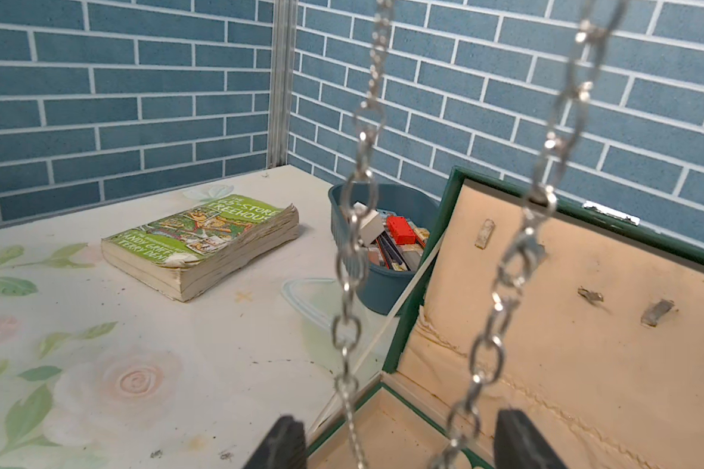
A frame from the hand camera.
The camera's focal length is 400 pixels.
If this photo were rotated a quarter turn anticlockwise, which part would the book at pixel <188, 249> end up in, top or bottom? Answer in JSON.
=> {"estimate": "bottom"}
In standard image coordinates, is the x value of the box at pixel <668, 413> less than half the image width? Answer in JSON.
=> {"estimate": "no"}
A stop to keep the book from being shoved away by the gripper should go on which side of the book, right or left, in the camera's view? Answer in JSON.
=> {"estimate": "left"}
